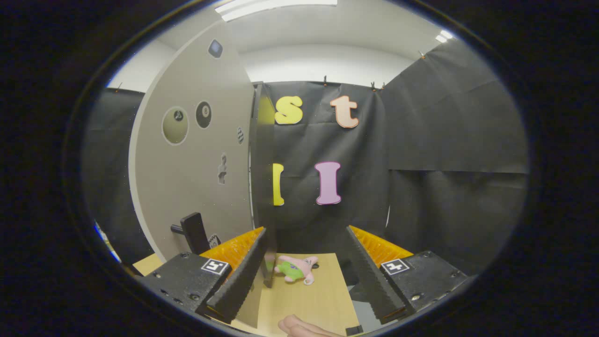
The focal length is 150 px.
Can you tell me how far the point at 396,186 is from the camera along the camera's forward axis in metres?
0.830

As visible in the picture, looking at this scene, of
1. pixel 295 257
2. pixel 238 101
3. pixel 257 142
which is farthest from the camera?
pixel 295 257

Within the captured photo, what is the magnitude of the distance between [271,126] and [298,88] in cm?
58.0

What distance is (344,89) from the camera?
3.106 feet

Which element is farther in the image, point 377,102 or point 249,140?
point 377,102

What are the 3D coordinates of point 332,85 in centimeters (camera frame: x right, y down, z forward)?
(22.1, -73.8, 95.7)

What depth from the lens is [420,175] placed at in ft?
1.981

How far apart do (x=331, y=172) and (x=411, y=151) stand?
516 millimetres

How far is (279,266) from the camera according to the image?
22.75 inches

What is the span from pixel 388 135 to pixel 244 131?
3.011 ft

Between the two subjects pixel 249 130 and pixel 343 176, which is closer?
pixel 249 130

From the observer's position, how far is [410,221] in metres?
0.648

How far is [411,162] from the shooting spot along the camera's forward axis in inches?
26.46

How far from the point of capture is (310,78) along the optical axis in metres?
0.994

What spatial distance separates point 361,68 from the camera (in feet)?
3.198

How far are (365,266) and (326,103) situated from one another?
1.072m

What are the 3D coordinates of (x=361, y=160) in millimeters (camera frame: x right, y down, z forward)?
(378, -71, 941)

